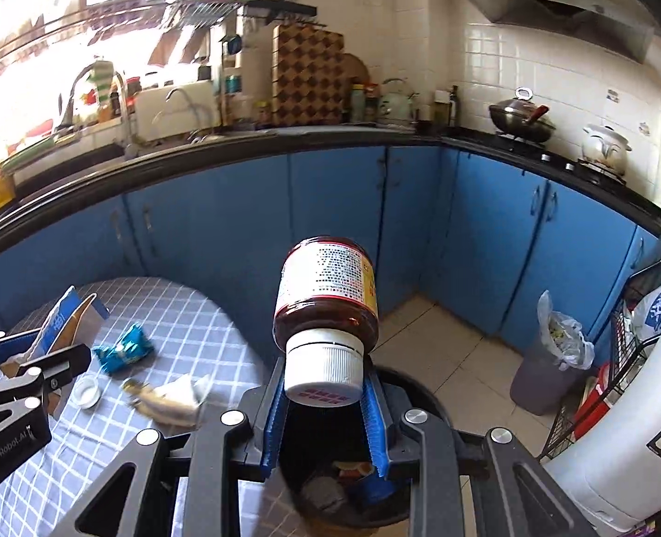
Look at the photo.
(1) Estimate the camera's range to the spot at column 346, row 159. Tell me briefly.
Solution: That's 29.6 inches.
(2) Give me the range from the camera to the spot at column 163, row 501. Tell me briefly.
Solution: 1.8 inches from the camera.
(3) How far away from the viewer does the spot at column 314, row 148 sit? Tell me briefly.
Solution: It's about 26.5 inches away.
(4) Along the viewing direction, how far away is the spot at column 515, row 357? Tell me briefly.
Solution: Depth: 40.8 inches.
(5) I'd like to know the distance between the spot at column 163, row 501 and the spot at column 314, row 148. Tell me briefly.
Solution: Approximately 28.5 inches.
